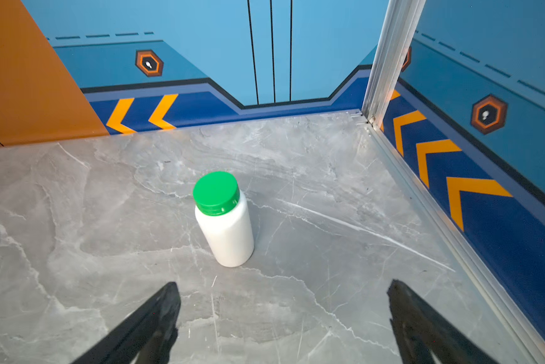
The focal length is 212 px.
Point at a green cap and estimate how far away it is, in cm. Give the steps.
Location: (216, 191)
Endpoints: (195, 201), (237, 186)
Size in pixels = √((237 - 195)² + (201 - 186)²) = 45 px
Physical size ≈ 3.8 cm
Distance = focal length × physical size / size in pixels = 212 × 3.8 / 45 = 17.9 cm
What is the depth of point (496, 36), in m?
0.259
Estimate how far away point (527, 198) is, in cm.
24.3
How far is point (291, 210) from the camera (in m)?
0.302
